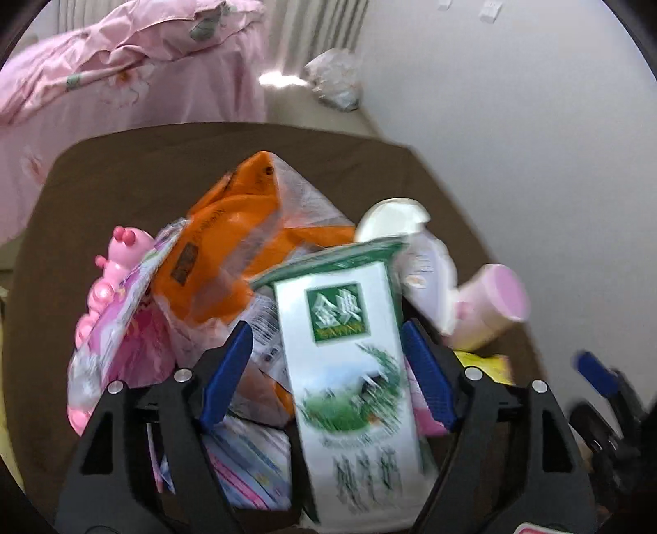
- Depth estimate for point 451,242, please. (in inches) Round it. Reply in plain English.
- The camera is separated from point 451,242 by 10 in.
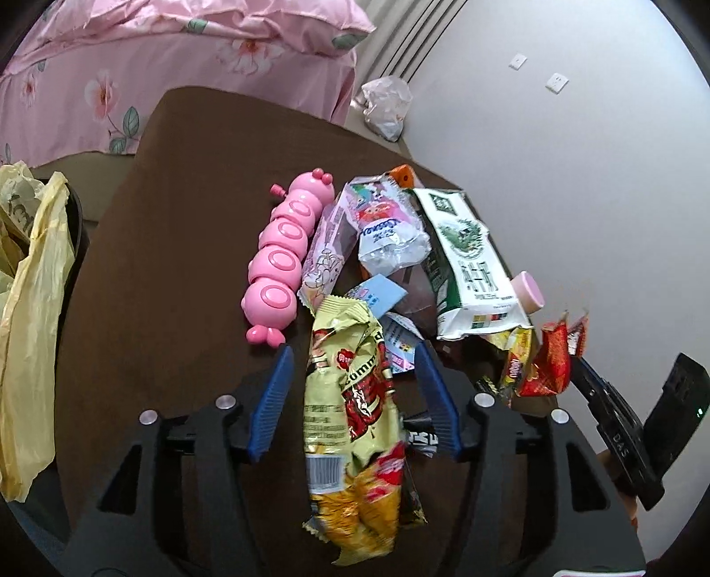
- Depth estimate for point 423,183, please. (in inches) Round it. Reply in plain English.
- The camera is separated from point 423,183 by 16 in.
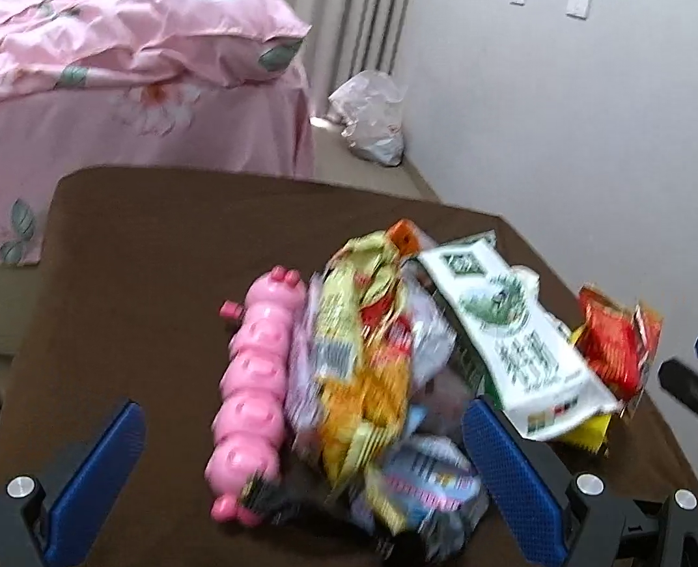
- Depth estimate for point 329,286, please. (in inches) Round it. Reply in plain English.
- The camera is separated from point 329,286 by 8 in.
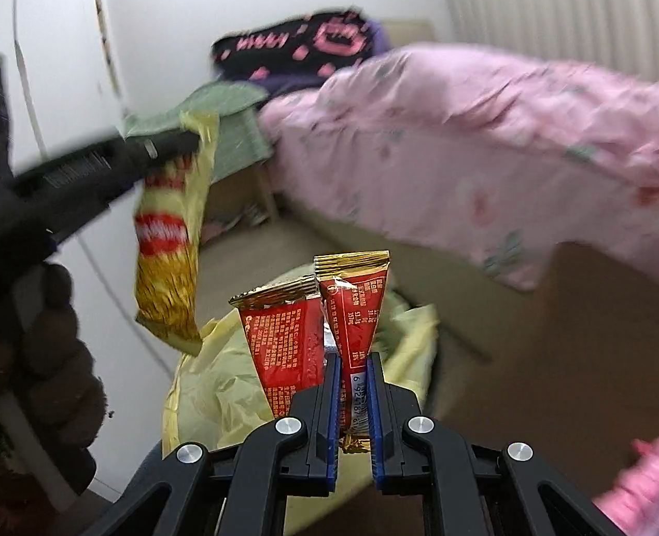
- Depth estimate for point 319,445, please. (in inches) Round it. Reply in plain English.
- The camera is separated from point 319,445 by 3 in.
